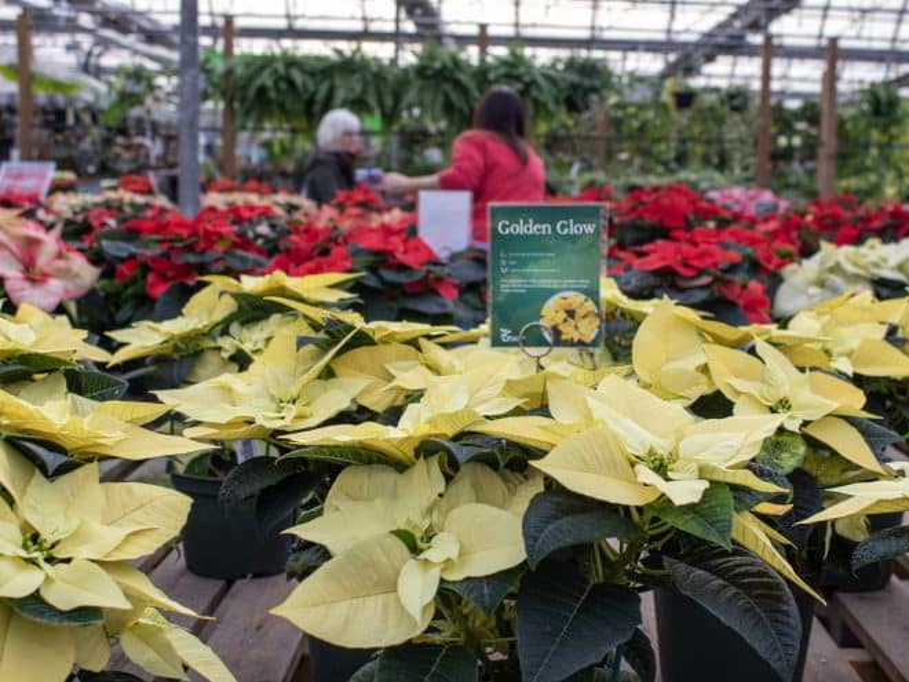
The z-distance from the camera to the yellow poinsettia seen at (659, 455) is 4.9 ft.
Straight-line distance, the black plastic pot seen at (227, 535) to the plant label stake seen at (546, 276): 1.7 ft.
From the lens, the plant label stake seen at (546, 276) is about 6.2 ft away.
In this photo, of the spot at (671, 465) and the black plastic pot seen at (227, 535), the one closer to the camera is the spot at (671, 465).
